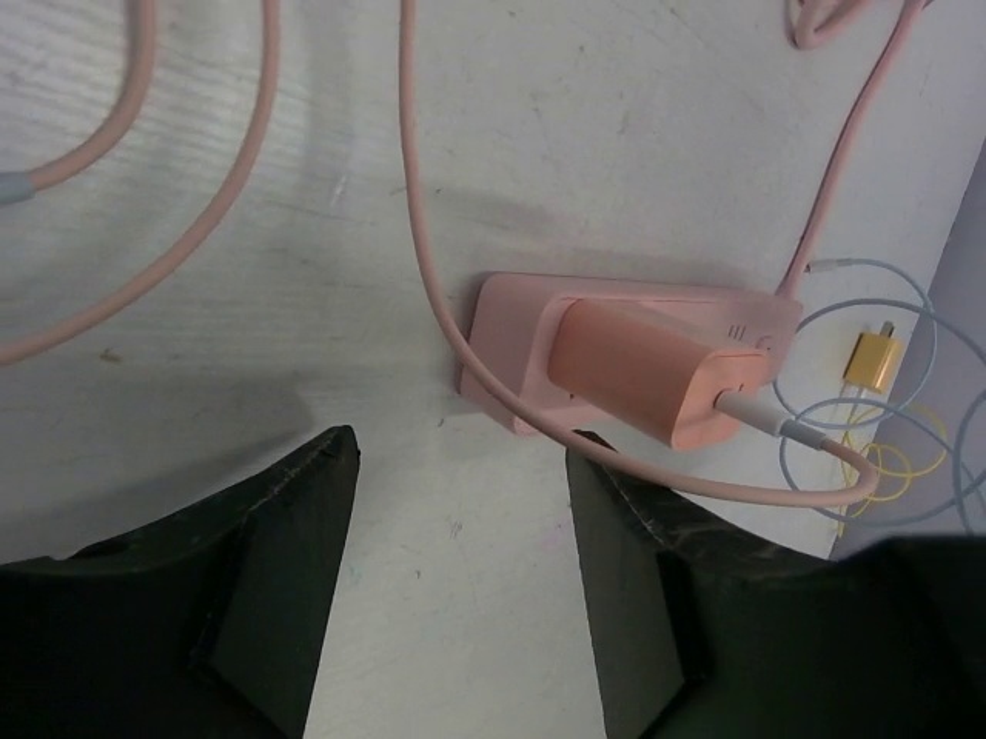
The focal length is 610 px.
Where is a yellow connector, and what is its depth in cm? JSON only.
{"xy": [875, 357], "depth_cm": 48.9}
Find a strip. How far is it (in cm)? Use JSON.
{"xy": [516, 347], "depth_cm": 16.4}
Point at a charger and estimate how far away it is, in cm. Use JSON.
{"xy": [657, 370], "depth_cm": 14.4}
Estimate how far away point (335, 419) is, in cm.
16.1
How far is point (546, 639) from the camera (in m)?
0.284
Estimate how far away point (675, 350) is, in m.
0.144
